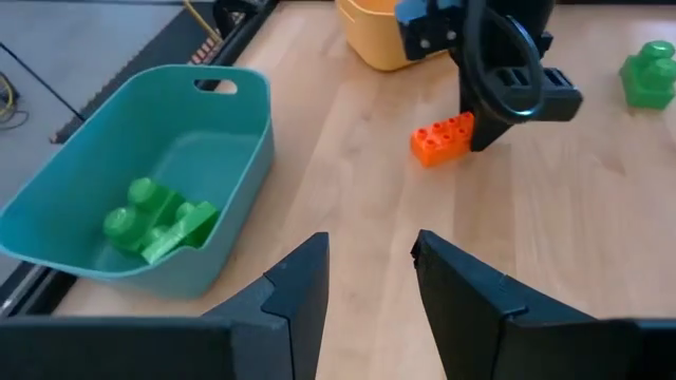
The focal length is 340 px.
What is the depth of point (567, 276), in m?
0.25
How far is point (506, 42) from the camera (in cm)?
24.4
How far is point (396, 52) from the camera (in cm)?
38.4
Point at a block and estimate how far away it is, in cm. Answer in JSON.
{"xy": [442, 137], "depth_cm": 31.1}
